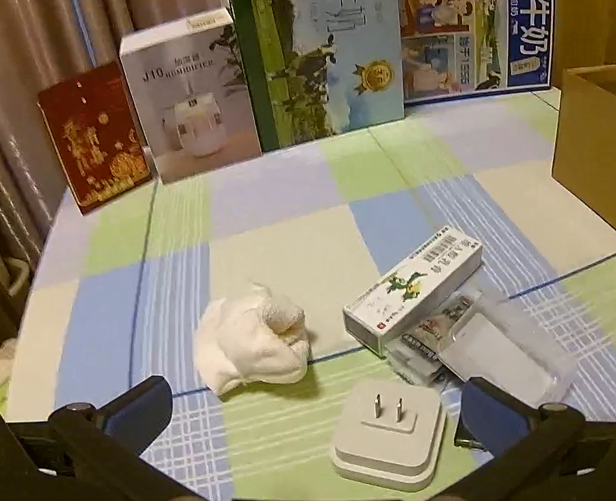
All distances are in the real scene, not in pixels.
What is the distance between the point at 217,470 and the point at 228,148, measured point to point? Close to 0.391 m.
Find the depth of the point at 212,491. About 0.248 m.
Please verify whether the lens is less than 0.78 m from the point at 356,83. Yes
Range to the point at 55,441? That's 0.078 m.
